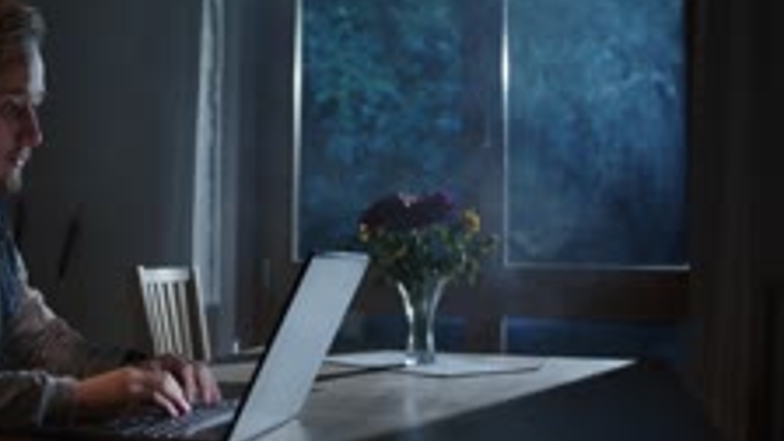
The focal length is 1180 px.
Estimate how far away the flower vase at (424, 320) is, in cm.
216.8
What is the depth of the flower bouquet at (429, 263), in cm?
212.3
